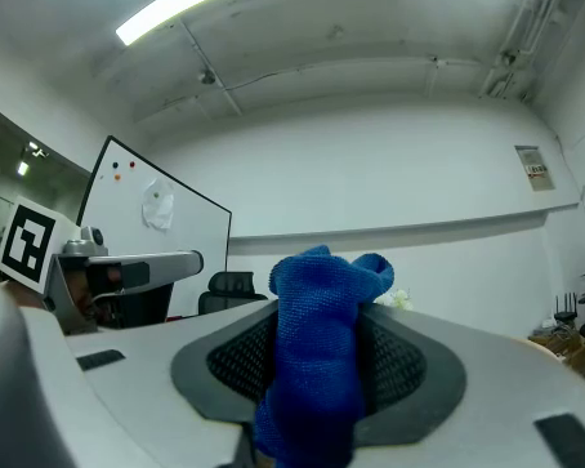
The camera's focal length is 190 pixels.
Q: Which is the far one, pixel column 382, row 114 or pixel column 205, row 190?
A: pixel column 205, row 190
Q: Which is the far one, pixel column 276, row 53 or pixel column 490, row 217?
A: pixel column 276, row 53
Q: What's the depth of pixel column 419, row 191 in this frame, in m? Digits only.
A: 1.37
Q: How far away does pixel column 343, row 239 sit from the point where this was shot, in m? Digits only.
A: 1.64
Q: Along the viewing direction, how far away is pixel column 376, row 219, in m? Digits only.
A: 1.44
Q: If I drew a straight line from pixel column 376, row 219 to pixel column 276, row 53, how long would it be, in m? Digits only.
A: 2.00
